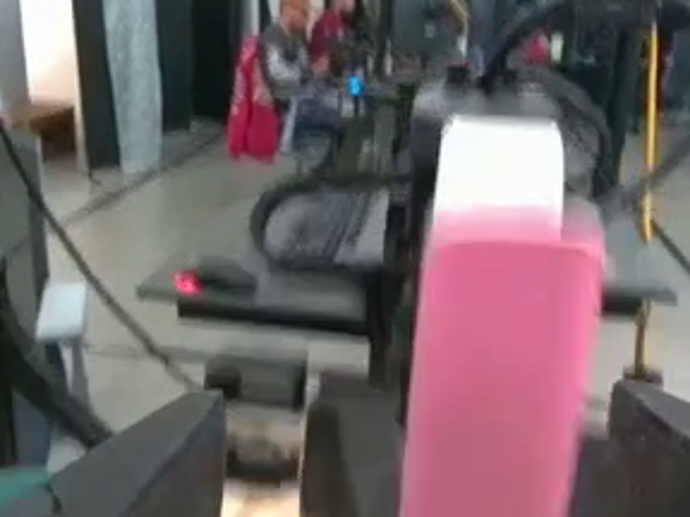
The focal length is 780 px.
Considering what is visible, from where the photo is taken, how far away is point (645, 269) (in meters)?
1.142

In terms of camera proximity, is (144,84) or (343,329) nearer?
(343,329)

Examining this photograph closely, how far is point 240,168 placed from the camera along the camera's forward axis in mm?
5463

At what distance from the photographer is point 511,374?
0.122 m

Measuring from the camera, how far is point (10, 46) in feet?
17.565

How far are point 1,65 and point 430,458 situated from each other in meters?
5.880

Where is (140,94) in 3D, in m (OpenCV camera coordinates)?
(-1.392, -1.116, 5.333)

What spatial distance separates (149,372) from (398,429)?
8.876 feet

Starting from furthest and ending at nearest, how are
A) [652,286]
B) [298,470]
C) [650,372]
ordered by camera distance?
[650,372], [652,286], [298,470]

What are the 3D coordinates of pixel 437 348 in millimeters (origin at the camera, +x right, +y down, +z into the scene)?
(15, 14, 121)

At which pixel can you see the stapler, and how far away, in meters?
[492,422], 0.124 meters

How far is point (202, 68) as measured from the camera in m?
6.033

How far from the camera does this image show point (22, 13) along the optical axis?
5347 millimetres

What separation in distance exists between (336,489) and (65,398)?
425 millimetres

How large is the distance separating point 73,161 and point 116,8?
3.648 ft

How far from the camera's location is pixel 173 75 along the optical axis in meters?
5.839

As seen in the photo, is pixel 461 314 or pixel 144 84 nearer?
pixel 461 314

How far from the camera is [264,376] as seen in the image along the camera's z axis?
288 millimetres
